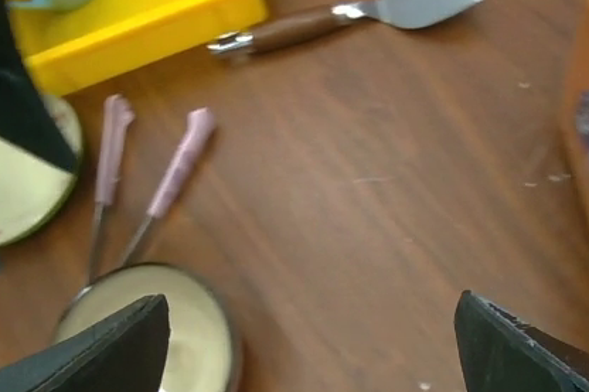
1. Which way do you shift the gripper sideways to widen the gap between it and the cream plate at pixel (0, 191)?
Right
2. Quick check: if the gripper pushes 560mm straight ahead, do the fingertips go beyond the cream plate at pixel (0, 191)?
Yes
